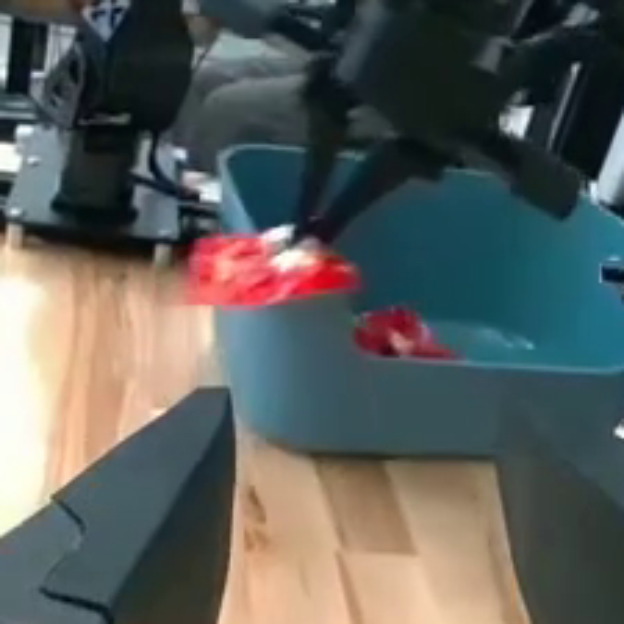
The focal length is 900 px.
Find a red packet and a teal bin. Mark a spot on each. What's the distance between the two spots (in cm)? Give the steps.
Red packet: pixel (248, 273), depth: about 41.2 cm
Teal bin: pixel (550, 298), depth: about 60.3 cm
Offset in the image plane: about 19.4 cm
Depth offset = 60.3 - 41.2 = 19.1 cm
Straight-line distance = sqrt(offset in the image plane^2 + depth offset^2) = sqrt(19.4^2 + 19.1^2) = 27.2 cm
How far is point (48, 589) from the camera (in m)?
0.061
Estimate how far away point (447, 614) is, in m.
0.417
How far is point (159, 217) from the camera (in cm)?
69.7
